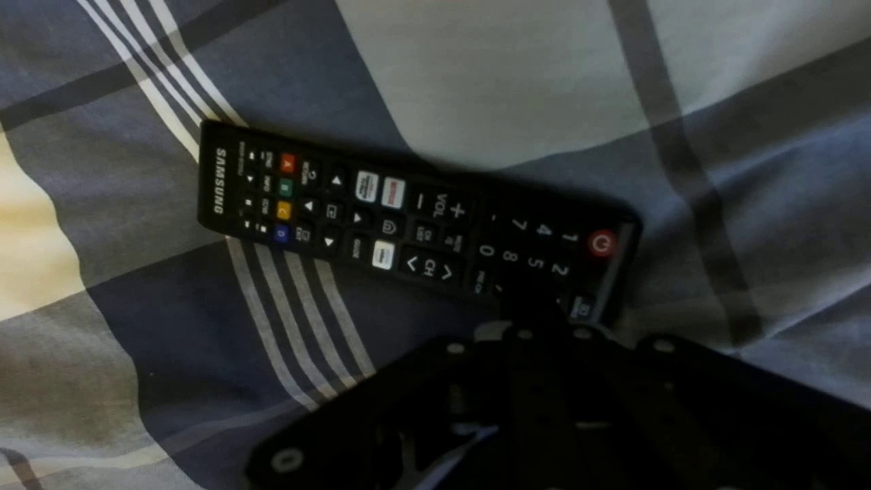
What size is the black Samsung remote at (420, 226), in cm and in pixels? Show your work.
True span ≈ 16.1 cm
Opposite edges: (200, 179), (624, 270)
Span in pixels = √((624 − 200)² + (270 − 179)²) = 434 px
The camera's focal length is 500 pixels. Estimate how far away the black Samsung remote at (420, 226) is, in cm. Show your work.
Distance = focal length × true span ÷ span in pixels = 500 × 16.1 ÷ 434 = 18.5 cm
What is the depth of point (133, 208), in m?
0.208
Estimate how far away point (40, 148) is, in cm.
20.3
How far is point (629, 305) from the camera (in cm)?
17.8
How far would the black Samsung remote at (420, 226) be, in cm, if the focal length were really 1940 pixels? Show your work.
Distance = focal length × true span ÷ span in pixels = 1940 × 16.1 ÷ 434 = 72.0 cm
